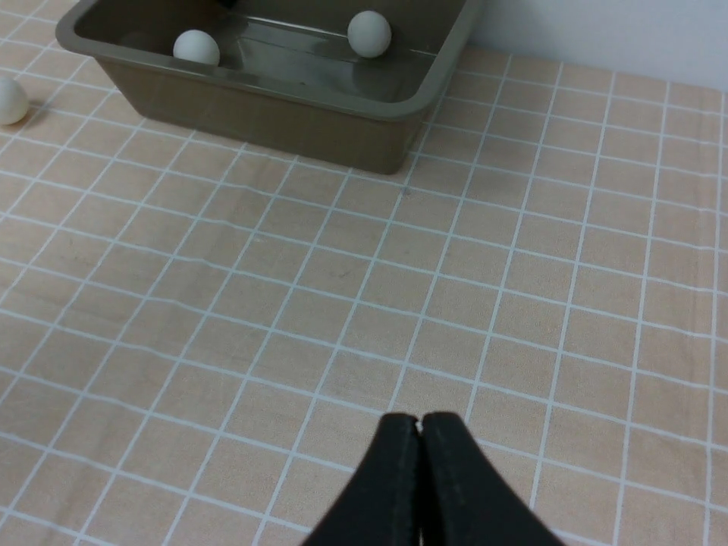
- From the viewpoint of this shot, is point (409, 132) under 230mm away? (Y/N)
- N
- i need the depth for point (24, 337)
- 482mm
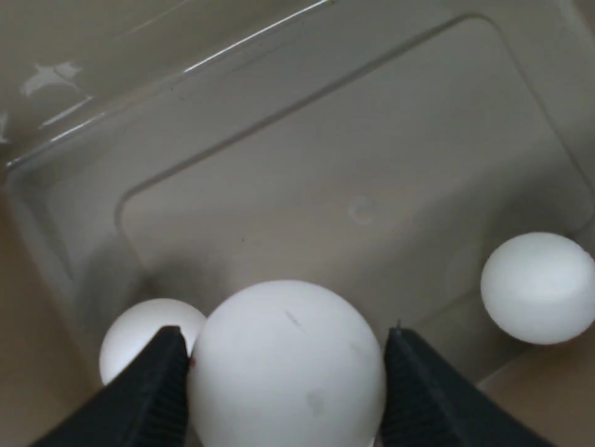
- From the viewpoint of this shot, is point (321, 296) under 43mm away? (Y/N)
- N
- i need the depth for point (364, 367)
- 100mm
